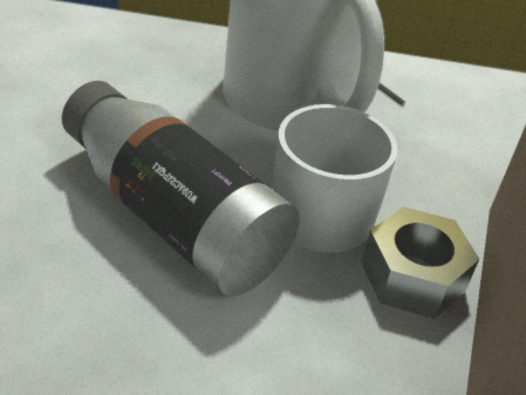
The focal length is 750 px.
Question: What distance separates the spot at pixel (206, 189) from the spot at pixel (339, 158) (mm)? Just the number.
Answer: 86

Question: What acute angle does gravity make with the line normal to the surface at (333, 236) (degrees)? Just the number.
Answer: 88

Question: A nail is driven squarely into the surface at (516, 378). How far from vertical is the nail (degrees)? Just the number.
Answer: 90

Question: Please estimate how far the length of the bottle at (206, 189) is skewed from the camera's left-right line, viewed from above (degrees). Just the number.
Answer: 45

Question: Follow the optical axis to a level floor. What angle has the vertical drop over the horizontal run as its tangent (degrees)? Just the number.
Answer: 42

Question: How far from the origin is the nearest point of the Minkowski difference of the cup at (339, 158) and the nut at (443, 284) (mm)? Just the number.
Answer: 6

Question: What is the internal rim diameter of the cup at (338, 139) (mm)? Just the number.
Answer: 45

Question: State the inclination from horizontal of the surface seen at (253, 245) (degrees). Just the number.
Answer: 90

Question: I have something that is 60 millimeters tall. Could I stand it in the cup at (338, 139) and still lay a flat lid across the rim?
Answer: no

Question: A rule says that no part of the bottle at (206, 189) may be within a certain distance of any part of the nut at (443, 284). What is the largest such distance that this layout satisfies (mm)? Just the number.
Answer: 30

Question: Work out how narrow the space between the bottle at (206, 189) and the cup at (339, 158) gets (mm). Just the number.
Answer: 8

